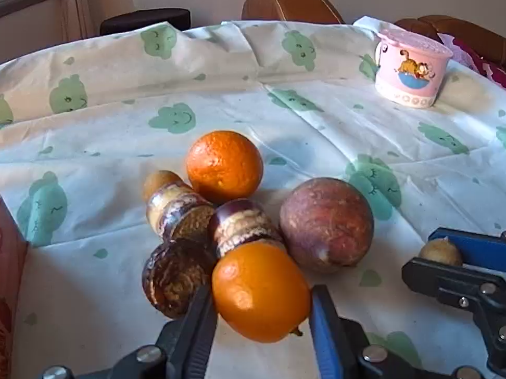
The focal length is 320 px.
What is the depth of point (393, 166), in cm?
24.2
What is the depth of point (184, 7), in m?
1.938
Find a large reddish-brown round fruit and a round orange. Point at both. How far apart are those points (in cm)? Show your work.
Large reddish-brown round fruit: pixel (326, 225), depth ≈ 14.0 cm
Round orange: pixel (225, 166), depth ≈ 17.5 cm
Gap in the image plane ≈ 5.8 cm
Depth gap = 17.5 − 14.0 = 3.5 cm
Total distance = √(gap in the image plane² + depth gap²) = √(5.8² + 3.5²) = 6.8 cm
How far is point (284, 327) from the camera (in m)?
0.104
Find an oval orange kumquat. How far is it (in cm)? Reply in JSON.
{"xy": [260, 292], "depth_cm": 10.4}
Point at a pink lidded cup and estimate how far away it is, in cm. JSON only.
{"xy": [412, 69], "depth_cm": 32.0}
